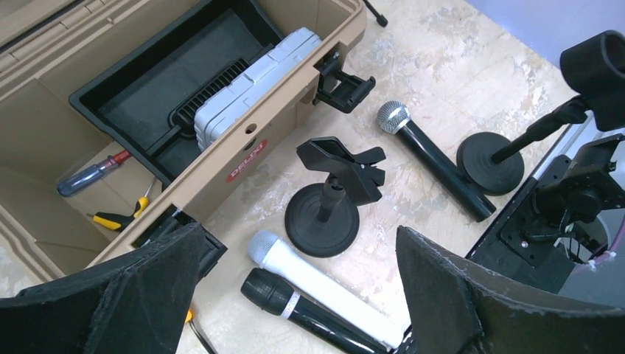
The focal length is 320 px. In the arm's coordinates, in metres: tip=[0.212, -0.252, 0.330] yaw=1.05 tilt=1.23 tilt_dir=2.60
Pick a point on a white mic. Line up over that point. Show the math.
White mic: pixel (274, 256)
Spot straight below the gripper: (298, 282)
Gap right in the image ≈ -0.033 m
Gap up in the image ≈ 0.031 m
Image right, in the arm's axes = (cos(yaw), sin(yaw)) = (cos(1.05), sin(1.05)) = (0.498, 0.867)
Image up, in the arm's axes = (-sin(yaw), cos(yaw)) = (-0.867, 0.498)
Move = gap right × image right + gap up × image up = -0.033 × (0.498, 0.867) + 0.031 × (-0.867, 0.498) = (-0.043, -0.013) m
New position = tip + move = (0.212, -0.252) + (-0.043, -0.013) = (0.169, -0.265) m
Length of the move = √((-0.043)² + (-0.013)²) = 0.045 m
Already lined up (within 0.02 m)? 0.045 ≥ 0.02, so no
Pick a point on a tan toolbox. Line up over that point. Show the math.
Tan toolbox: pixel (57, 55)
Spot straight below the gripper: (298, 282)
Gap right in the image ≈ -0.269 m
Gap up in the image ≈ 0.222 m
Image right, in the arm's axes = (cos(yaw), sin(yaw)) = (cos(1.05), sin(1.05)) = (0.498, 0.867)
Image up, in the arm's axes = (-sin(yaw), cos(yaw)) = (-0.867, 0.498)
Move = gap right × image right + gap up × image up = -0.269 × (0.498, 0.867) + 0.222 × (-0.867, 0.498) = (-0.326, -0.123) m
New position = tip + move = (0.212, -0.252) + (-0.326, -0.123) = (-0.114, -0.375) m
Length of the move = √((-0.326)² + (-0.123)²) = 0.348 m
Already lined up (within 0.02 m)? 0.348 ≥ 0.02, so no
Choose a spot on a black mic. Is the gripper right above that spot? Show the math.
Black mic: pixel (396, 123)
Spot straight below the gripper: (298, 282)
Gap right in the image ≈ 0.146 m
Gap up in the image ≈ 0.235 m
Image right, in the arm's axes = (cos(yaw), sin(yaw)) = (cos(1.05), sin(1.05)) = (0.498, 0.867)
Image up, in the arm's axes = (-sin(yaw), cos(yaw)) = (-0.867, 0.498)
Move = gap right × image right + gap up × image up = 0.146 × (0.498, 0.867) + 0.235 × (-0.867, 0.498) = (-0.131, 0.244) m
New position = tip + move = (0.212, -0.252) + (-0.131, 0.244) = (0.081, -0.008) m
Length of the move = √((-0.131)² + 0.244²) = 0.277 m
Lined up (within 0.02 m)? 0.277 ≥ 0.02, so no
